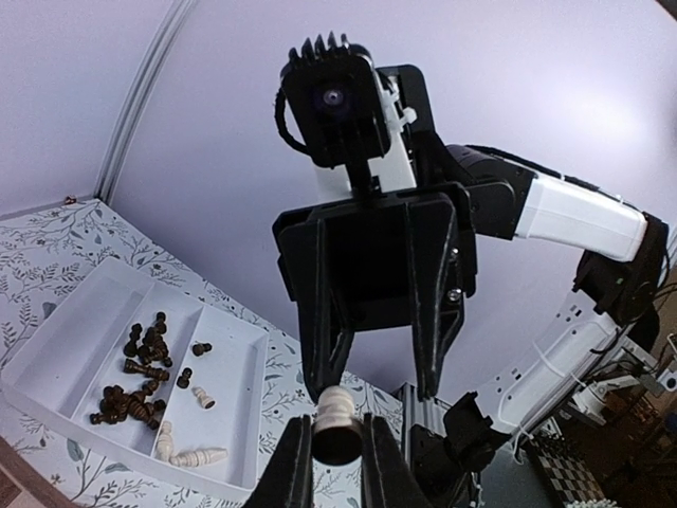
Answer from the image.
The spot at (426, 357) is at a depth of 10.9 cm.
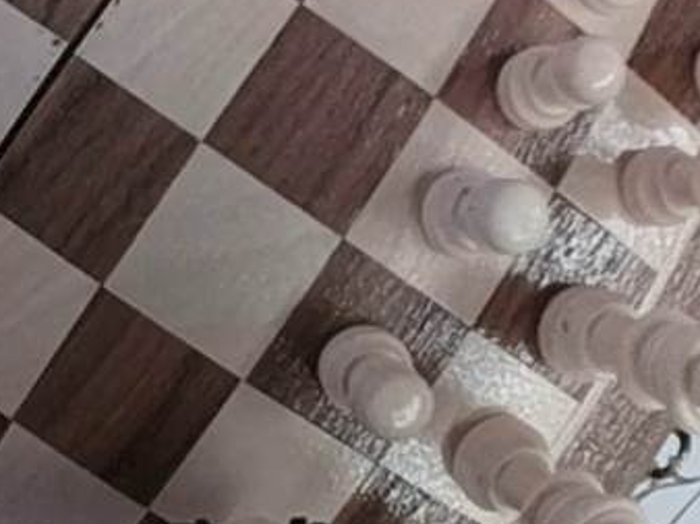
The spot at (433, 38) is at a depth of 12.5 cm.
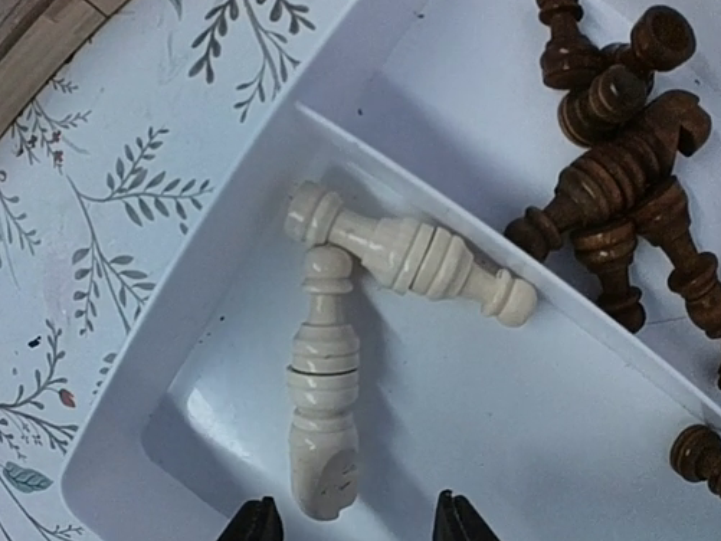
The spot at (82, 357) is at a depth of 12.6 cm.
